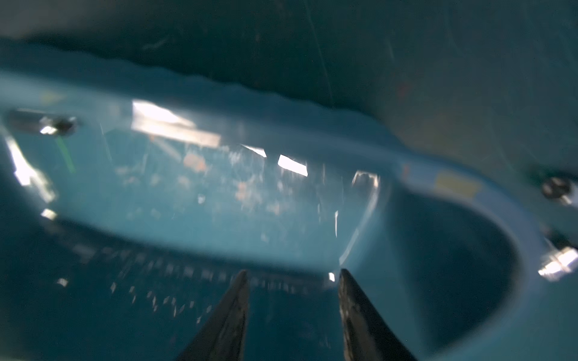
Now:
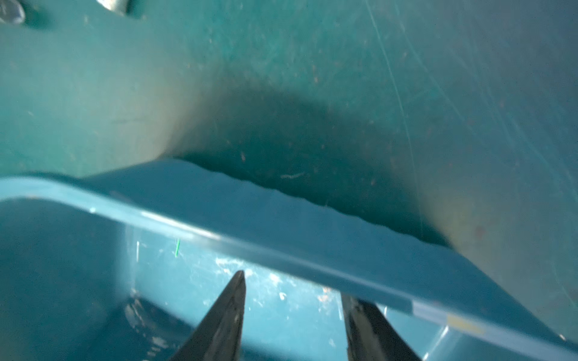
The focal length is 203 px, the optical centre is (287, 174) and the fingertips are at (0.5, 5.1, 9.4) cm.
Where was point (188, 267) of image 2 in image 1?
[92, 182]
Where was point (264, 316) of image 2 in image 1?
[190, 221]
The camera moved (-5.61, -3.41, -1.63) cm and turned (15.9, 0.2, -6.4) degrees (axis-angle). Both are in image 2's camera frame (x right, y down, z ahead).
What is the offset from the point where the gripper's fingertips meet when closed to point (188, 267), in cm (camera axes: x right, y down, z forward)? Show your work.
In image 1: (92, 182)
Lens distortion: small
Corrected for the turn = (92, 182) rotated by (-15.9, -0.2, 6.4) degrees = (81, 217)
Shift in x = 81 - 188 = -107 px
Pixels from centre = 81 - 287 = -206 px
Depth = (focal length * move right - pixels from centre * move ahead) / shift = (203 * (-5.61) - (-206) * (-1.63)) / (-107) = (-1138.83 - 335.78) / (-107) = -1474.61 / (-107) = 13.8 cm
Right of the camera ≈ -6.8 cm
Down from the camera ≈ 5.9 cm
From the fingertips = (right, down, depth) - fingertips = (-6.8, 5.9, 13.8) - (0.5, 5.1, 9.4) = (-7.3, 0.8, 4.4) cm
Between the fingers? no
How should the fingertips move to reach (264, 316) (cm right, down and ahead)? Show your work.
In image 1: (190, 221)
Lens distortion: small
Corrected for the turn = (190, 221) rotated by (-15.9, -0.2, 6.4) degrees = (170, 273)
Shift in x = 170 - 264 = -94 px
Pixels from centre = 170 - 287 = -117 px
Depth = (focal length * move right - pixels from centre * move ahead) / shift = (203 * (-5.61) - (-117) * (-1.63)) / (-94) = (-1138.83 - 190.71) / (-94) = -1329.54 / (-94) = 14.1 cm
Right of the camera ≈ -1.6 cm
Down from the camera ≈ 9.2 cm
From the fingertips = (right, down, depth) - fingertips = (-1.6, 9.2, 14.1) - (0.5, 5.1, 9.4) = (-2.1, 4.1, 4.7) cm
Between the fingers? no
